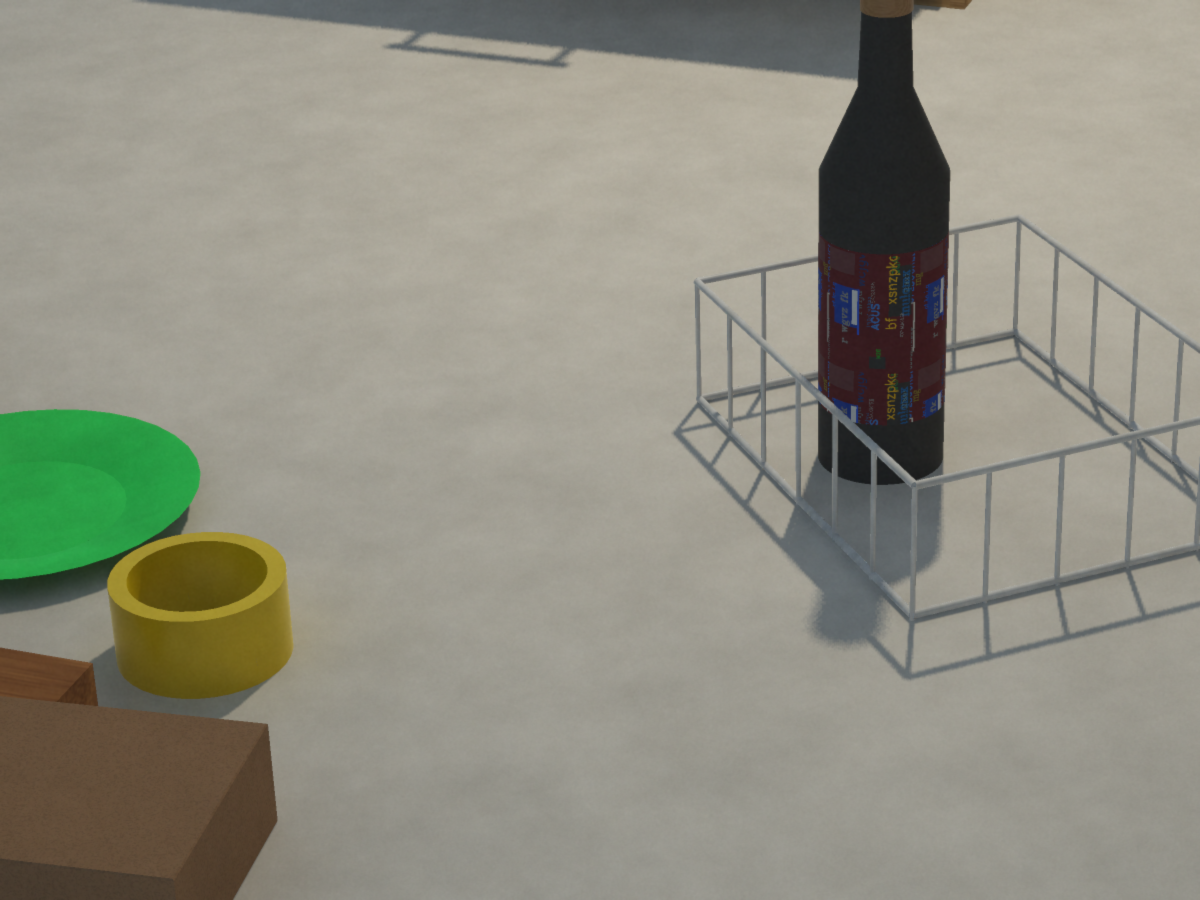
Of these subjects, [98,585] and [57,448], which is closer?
[98,585]

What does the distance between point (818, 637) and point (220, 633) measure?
1.060 ft

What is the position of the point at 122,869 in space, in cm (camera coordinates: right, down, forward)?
(-21.6, 19.0, 133.8)

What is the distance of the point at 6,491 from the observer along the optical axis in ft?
5.84

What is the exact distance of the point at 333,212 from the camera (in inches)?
84.76

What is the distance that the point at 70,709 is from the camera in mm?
1459

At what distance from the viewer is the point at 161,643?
1560 millimetres

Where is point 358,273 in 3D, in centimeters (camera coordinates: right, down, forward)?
(-16.8, -12.3, 205.6)

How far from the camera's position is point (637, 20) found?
249.9 cm

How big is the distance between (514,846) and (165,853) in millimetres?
184

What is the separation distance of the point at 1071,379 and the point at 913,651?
34.1 cm

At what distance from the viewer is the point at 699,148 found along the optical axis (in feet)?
7.35

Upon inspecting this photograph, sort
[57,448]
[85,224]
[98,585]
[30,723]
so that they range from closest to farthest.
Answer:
[30,723] < [98,585] < [57,448] < [85,224]

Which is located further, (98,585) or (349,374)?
(349,374)

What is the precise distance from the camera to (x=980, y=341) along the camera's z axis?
1.92 metres

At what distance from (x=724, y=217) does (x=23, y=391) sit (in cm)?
52.5

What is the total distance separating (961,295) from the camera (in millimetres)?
1992

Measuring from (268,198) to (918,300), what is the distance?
646mm

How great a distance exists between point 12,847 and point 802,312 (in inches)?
31.09

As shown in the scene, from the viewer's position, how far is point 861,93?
5.500 ft

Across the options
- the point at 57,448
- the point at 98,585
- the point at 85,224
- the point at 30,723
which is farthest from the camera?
the point at 85,224

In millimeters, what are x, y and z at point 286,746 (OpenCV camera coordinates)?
(-162, 154, 1530)
